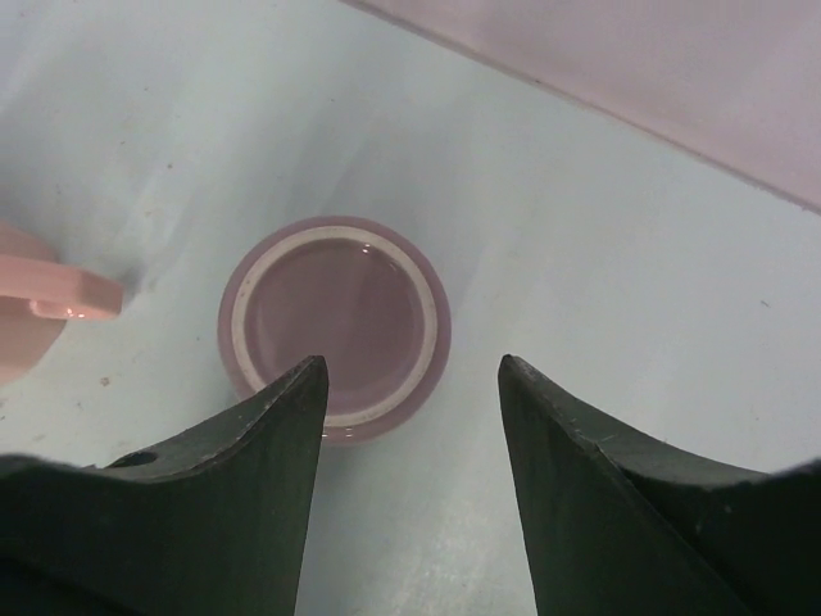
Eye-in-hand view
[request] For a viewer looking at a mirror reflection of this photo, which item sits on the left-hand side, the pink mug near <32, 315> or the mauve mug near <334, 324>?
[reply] The mauve mug.
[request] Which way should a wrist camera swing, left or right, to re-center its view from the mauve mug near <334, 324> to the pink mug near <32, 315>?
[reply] Left.
